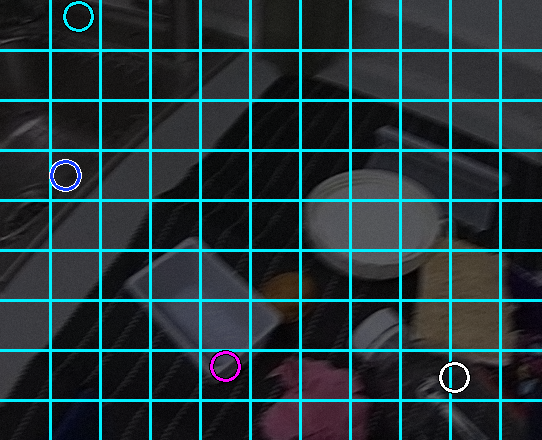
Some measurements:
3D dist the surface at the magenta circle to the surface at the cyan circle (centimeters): 53.5
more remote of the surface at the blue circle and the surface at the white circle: surface at the blue circle
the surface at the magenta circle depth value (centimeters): 25.6
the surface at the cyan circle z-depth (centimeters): 59.4
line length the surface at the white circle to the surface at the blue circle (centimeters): 52.4
